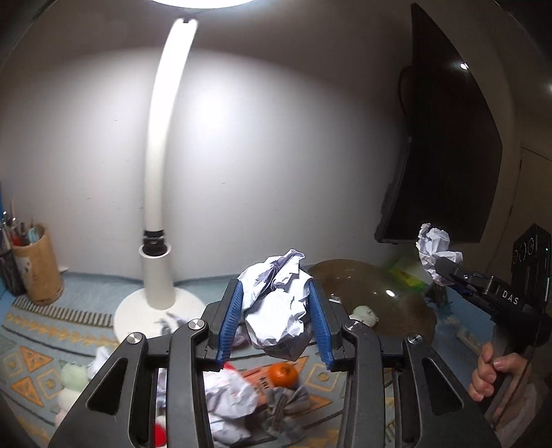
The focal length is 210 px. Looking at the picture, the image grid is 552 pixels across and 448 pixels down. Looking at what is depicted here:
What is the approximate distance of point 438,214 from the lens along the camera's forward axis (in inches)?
14.66

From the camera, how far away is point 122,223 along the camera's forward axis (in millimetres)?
286

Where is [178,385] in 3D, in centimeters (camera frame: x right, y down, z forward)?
(-2.9, 4.7, 4.6)

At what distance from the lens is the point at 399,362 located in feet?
0.199

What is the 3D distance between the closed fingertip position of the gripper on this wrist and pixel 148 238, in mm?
201

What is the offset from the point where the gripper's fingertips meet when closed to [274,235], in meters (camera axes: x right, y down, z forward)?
(0.002, -0.024, 0.261)

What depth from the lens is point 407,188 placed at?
1.024 feet

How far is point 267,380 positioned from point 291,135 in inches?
14.00

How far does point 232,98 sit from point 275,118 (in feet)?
0.241

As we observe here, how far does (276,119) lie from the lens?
0.973ft

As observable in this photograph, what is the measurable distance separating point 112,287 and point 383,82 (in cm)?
66.8

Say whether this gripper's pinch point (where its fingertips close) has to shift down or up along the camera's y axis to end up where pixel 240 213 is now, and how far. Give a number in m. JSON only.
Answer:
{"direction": "up", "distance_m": 0.062}

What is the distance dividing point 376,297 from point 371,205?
8.12 inches

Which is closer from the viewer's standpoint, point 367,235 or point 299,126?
point 299,126

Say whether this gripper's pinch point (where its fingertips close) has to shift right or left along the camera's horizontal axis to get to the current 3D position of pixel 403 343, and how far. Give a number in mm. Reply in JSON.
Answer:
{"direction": "right", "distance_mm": 53}

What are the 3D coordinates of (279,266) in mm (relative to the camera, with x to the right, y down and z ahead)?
(4, 22, 124)

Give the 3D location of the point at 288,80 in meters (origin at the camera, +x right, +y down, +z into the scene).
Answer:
(0.023, -0.234, 0.271)

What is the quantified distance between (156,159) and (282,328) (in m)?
0.216

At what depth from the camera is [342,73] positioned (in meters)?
0.286

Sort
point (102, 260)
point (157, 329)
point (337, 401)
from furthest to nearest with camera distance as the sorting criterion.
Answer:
1. point (102, 260)
2. point (157, 329)
3. point (337, 401)

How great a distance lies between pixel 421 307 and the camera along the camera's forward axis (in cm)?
33.3

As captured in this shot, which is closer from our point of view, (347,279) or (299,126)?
(299,126)

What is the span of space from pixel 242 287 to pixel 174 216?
0.246 metres

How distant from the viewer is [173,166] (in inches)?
10.96

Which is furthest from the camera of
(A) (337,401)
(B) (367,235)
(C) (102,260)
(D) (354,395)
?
(B) (367,235)

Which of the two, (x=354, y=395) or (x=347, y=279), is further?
(x=347, y=279)

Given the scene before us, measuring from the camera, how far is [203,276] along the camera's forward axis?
376mm
